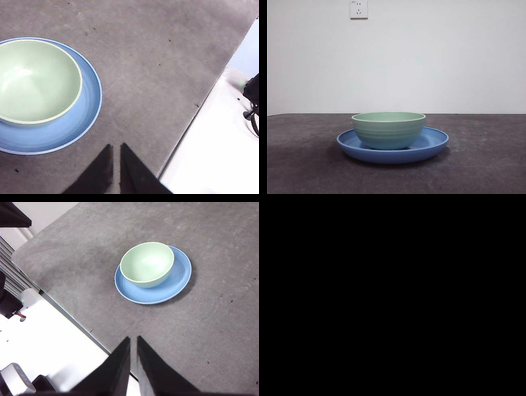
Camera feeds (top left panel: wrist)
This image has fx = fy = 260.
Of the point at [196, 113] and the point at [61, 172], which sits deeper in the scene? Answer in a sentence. Of the point at [196, 113] and the point at [61, 172], the more remote from the camera is the point at [196, 113].
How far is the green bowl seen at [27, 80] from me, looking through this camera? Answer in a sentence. The green bowl seen at [27, 80] sits 40 centimeters from the camera.
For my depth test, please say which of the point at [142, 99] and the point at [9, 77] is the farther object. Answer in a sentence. Of the point at [142, 99] and the point at [9, 77], the more distant from the viewpoint is the point at [142, 99].
